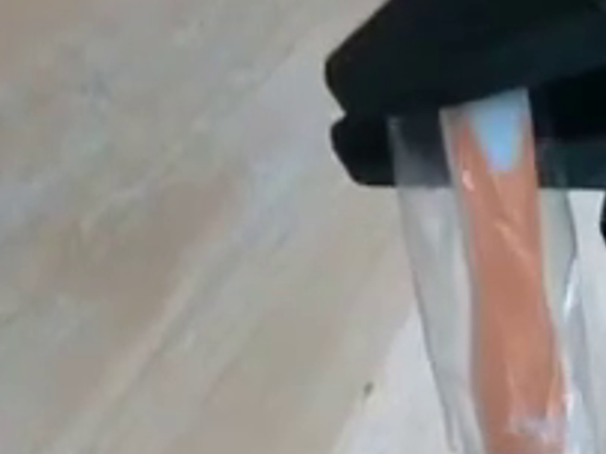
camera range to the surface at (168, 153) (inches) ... 8.5
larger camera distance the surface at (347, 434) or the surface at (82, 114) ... surface at (347, 434)
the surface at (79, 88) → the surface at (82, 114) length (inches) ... 0.2
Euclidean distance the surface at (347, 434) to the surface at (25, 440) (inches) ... 4.4
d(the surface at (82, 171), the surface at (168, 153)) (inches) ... 1.0
